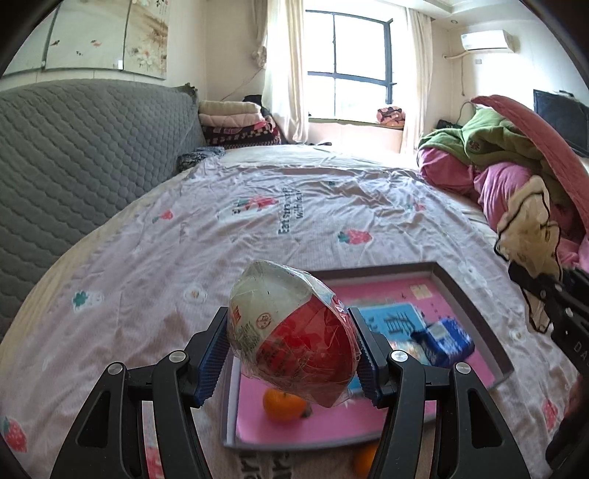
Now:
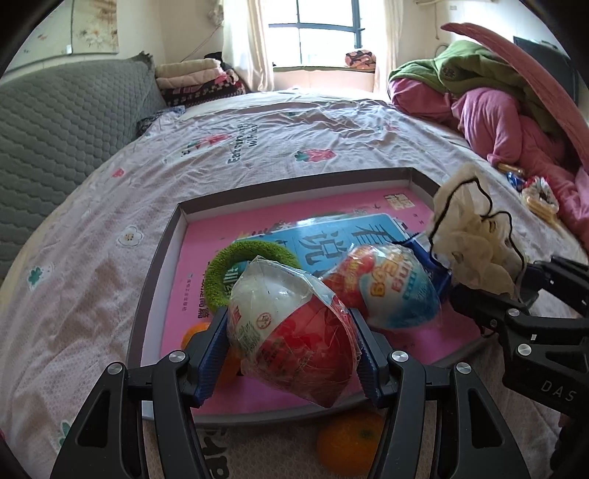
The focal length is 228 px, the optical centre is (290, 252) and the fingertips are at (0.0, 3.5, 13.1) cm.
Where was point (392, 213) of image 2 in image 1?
[415, 303]
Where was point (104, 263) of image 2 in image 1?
[172, 315]
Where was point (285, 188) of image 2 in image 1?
[334, 274]
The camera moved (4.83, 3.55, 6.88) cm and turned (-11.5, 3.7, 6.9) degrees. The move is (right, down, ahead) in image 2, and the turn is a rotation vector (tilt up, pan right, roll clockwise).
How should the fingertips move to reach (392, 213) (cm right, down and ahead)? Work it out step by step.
Match in image 1: (415, 303)
Lens distortion: too large to triangulate
Estimated depth ≈ 23.3 cm
Right of the camera ≈ 11.4 cm
Down from the camera ≈ -4.3 cm
Offset = (right, down, depth) - fingertips = (11.4, -4.3, 23.3) - (0.0, 3.5, 13.1) = (11.4, -7.8, 10.2) cm
Would the fingertips close on that exact spot? no
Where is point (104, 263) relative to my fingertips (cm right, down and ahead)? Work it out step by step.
Match in image 1: (172, 315)
Lens distortion: too large to triangulate
Estimated depth ≈ 19.5 cm
Right of the camera ≈ -21.3 cm
Down from the camera ≈ 1.2 cm
Offset = (right, down, depth) - fingertips = (-21.3, 1.2, 19.5) - (0.0, 3.5, 13.1) = (-21.3, -2.3, 6.4) cm
Would the fingertips close on that exact spot? no
